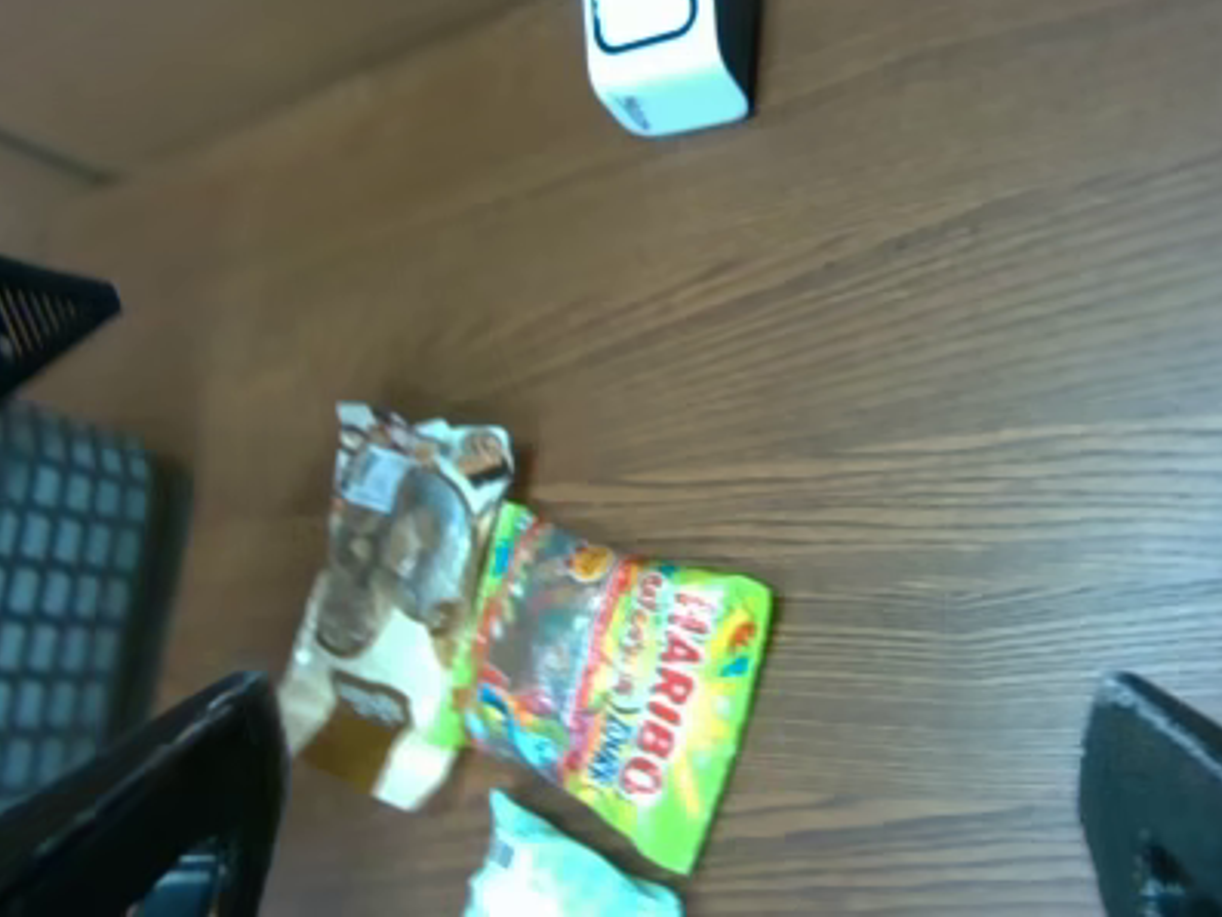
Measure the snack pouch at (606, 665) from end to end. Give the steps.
Real size ~ 12.5 cm
Opposite edges: (568, 789), (640, 560)
Size in the image = sqrt((640 - 568)**2 + (789 - 560)**2) = 240 px
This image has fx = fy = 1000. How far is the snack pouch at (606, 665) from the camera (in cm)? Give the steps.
Depth = focal length * real size / size in the image = 1000 * 12.5 / 240 = 52.1 cm
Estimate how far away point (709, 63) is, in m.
0.56
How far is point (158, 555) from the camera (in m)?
0.77
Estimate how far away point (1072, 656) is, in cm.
42.6
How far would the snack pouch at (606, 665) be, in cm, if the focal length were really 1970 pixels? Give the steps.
Depth = focal length * real size / size in the image = 1970 * 12.5 / 240 = 102.6 cm
